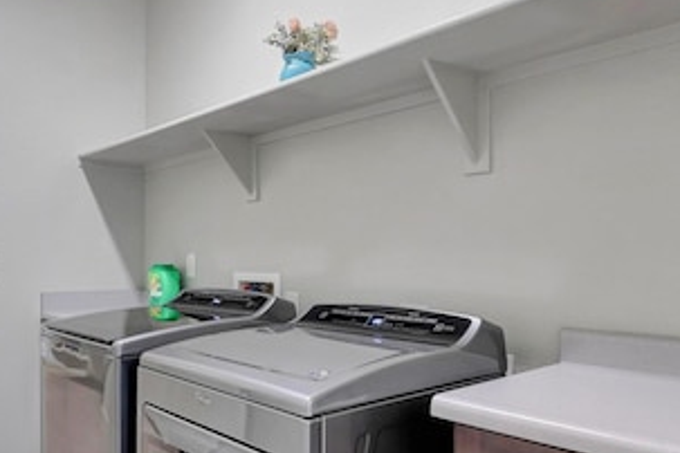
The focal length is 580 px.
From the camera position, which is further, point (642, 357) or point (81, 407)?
point (81, 407)

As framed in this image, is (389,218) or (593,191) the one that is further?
(389,218)

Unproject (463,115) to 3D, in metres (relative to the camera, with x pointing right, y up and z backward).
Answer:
(0.33, 0.30, -1.66)

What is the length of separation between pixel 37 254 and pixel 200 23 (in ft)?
4.47

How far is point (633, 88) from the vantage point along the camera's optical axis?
1443 mm

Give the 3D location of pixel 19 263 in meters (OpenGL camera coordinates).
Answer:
(-1.54, -0.18, -2.65)

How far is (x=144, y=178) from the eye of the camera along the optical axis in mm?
3120

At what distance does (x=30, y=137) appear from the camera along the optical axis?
2.73 metres

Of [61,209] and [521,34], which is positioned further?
[61,209]

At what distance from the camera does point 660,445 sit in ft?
2.62

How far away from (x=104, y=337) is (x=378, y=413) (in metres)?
0.88

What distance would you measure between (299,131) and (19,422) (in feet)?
6.30

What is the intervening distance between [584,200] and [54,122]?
8.03 feet

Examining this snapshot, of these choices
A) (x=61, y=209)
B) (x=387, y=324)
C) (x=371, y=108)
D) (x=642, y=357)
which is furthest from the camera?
(x=61, y=209)

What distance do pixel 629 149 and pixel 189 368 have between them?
1.14m

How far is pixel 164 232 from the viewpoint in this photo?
295 cm

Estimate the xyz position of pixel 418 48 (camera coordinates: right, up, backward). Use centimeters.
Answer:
(18, 43, -148)

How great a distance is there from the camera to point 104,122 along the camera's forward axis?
2.99 metres

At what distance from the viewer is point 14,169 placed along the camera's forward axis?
2662mm

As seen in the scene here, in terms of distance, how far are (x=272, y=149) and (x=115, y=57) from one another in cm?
131

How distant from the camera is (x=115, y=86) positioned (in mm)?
3054

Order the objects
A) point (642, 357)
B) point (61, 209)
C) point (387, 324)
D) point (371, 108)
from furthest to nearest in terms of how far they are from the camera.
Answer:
point (61, 209), point (371, 108), point (387, 324), point (642, 357)

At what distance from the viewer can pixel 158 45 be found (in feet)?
10.1
